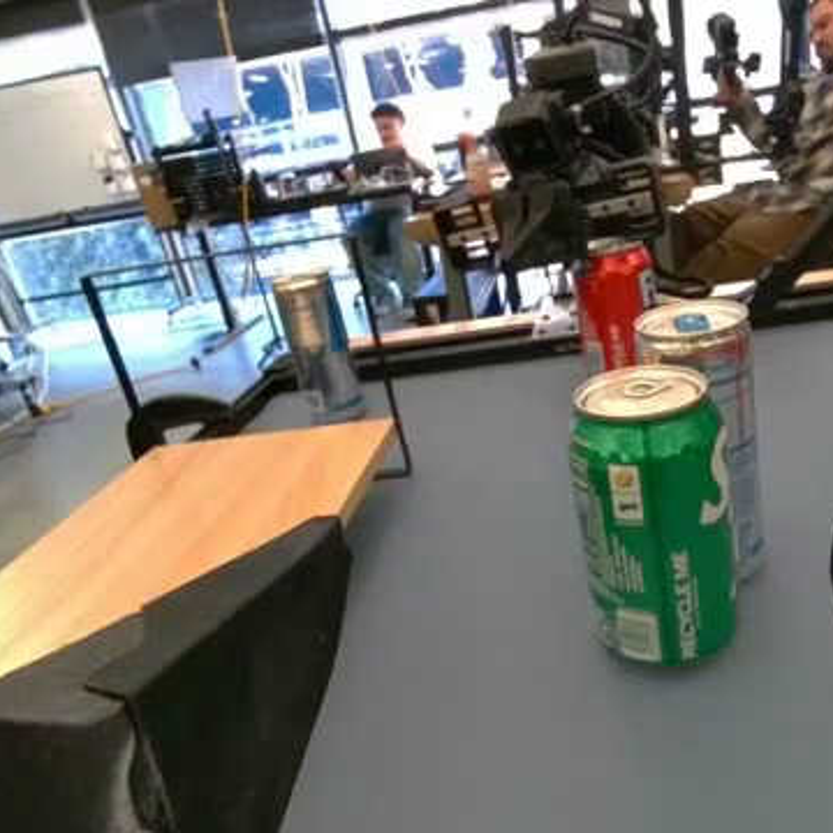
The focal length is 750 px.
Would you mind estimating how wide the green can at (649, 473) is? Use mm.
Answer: 62mm
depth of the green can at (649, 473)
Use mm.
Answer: 289mm
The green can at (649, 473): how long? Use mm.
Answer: 128mm
